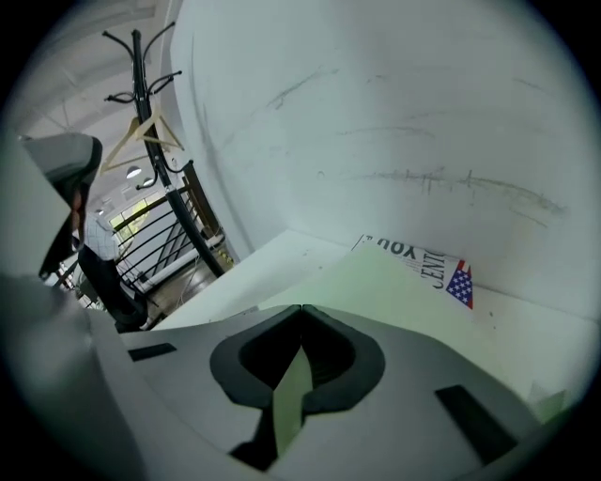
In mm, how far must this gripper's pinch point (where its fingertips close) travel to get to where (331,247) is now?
184

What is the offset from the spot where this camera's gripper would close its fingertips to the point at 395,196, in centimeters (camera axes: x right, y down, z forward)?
(13.1, -10.8, 5.5)

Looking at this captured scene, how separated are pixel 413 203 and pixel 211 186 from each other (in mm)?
894

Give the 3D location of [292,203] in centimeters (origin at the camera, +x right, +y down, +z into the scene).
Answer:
(-1.9, -7.8, 30.7)

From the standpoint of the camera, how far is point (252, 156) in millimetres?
325

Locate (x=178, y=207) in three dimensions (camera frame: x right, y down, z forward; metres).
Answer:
(-0.515, -0.132, 0.483)

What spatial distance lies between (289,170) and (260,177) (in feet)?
0.378

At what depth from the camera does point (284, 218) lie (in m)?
0.359

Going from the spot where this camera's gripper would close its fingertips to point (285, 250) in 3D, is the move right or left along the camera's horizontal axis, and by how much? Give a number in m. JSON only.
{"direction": "left", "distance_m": 0.028}

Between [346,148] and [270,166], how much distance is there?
0.183 metres

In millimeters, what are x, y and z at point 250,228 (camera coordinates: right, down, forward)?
(-210, -40, 566)

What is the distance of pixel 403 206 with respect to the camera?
160 mm

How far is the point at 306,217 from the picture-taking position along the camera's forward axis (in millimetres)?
298

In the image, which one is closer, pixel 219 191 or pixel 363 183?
pixel 363 183

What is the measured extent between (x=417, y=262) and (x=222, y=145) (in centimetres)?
62.0

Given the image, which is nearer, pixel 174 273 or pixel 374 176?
pixel 374 176

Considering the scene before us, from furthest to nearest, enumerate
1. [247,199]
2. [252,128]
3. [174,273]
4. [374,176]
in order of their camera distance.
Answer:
[174,273], [247,199], [252,128], [374,176]

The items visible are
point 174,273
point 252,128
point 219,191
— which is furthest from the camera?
point 174,273

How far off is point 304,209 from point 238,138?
285mm

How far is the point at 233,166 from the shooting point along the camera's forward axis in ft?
1.399

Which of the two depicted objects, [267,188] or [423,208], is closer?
[423,208]

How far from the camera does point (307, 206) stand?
0.281 meters

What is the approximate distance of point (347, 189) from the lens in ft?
0.669

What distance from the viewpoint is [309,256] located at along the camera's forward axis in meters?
0.272

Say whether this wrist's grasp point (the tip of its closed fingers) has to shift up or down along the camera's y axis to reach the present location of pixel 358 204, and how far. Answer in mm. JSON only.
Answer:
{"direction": "up", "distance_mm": 105}

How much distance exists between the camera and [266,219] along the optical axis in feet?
1.408

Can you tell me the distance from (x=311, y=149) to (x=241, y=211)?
0.425m
